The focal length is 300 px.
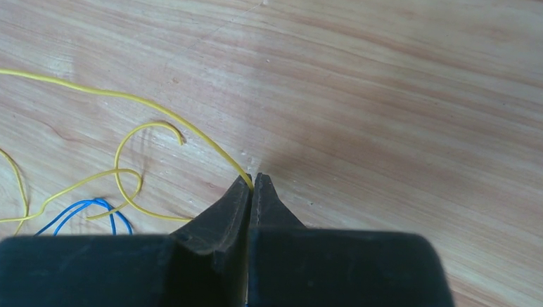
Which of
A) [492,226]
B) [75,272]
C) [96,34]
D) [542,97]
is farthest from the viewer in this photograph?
[96,34]

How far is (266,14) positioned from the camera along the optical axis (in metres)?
0.128

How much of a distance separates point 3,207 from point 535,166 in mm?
341

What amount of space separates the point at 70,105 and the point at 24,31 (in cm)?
4.8

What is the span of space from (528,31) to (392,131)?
56 millimetres

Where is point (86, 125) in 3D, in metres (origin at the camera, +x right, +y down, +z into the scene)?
(-0.113, -0.017, 0.179)

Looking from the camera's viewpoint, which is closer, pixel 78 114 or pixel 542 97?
pixel 542 97

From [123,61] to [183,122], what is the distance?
4.5 centimetres

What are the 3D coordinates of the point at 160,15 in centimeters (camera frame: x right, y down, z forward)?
(-5.4, -6.7, 14.1)

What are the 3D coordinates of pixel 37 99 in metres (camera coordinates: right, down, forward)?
(-0.147, -0.034, 0.183)

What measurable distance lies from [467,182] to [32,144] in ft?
0.844

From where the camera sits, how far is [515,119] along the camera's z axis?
11.7 centimetres

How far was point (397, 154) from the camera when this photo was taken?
0.440 ft

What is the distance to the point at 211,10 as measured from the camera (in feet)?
0.440

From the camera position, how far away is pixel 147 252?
0.108 ft

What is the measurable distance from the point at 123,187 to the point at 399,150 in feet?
0.529

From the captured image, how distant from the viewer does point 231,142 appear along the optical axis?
15.5 centimetres

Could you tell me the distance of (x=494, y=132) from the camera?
0.121 metres

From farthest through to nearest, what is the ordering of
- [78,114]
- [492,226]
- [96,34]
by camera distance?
1. [78,114]
2. [96,34]
3. [492,226]

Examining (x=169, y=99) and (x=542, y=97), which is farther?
(x=169, y=99)

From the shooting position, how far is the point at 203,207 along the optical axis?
0.176 meters

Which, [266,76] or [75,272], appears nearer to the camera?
[75,272]

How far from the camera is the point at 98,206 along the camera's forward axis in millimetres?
202
